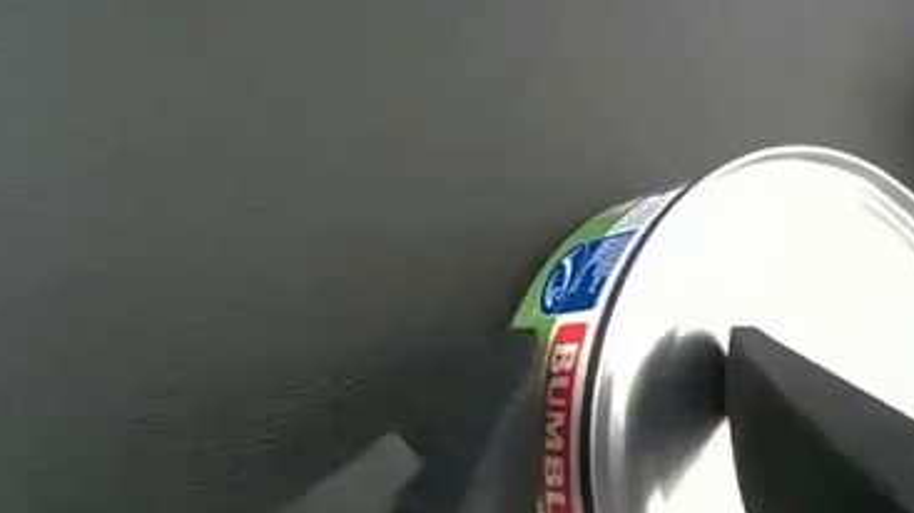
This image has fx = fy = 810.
<question>Sideways move to line up with the tin at pixel [790, 247], please.
Options: right: 23 millimeters | left: 23 millimeters</question>
<answer>right: 23 millimeters</answer>
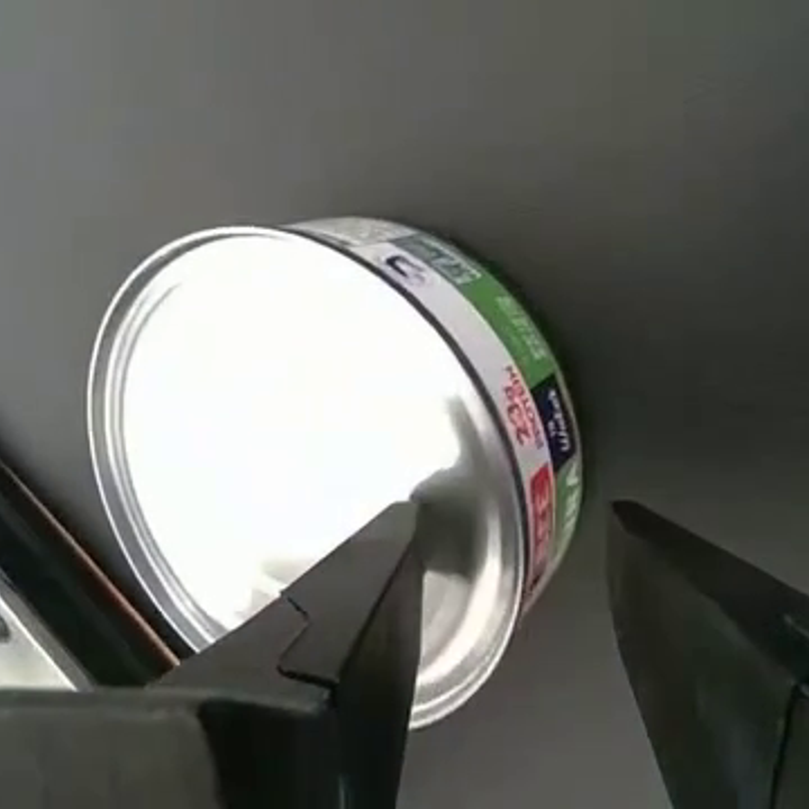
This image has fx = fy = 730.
<question>Sideways move to line up with the tin at pixel [268, 324], please.
Options: right: 36 millimeters | left: 36 millimeters</question>
<answer>left: 36 millimeters</answer>
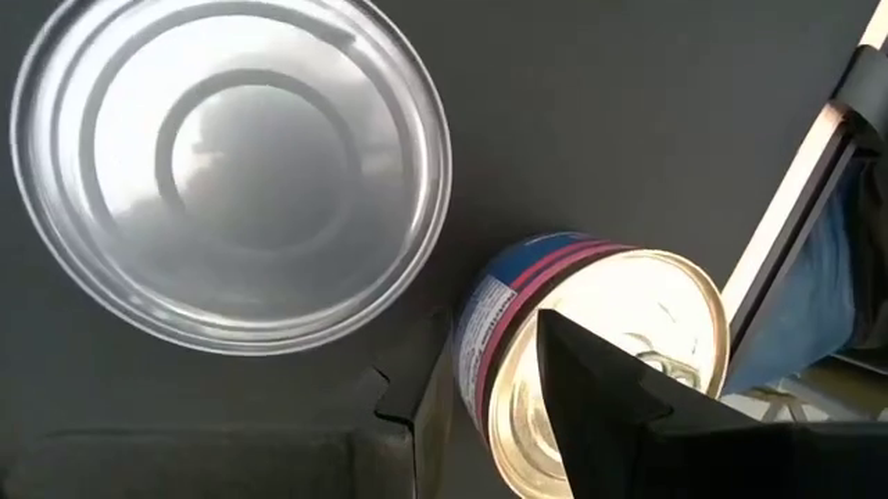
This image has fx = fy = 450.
<question>Sideways move to line up with the tin at pixel [630, 291], please.
Options: right: 43 millimeters | left: 43 millimeters</question>
<answer>right: 43 millimeters</answer>
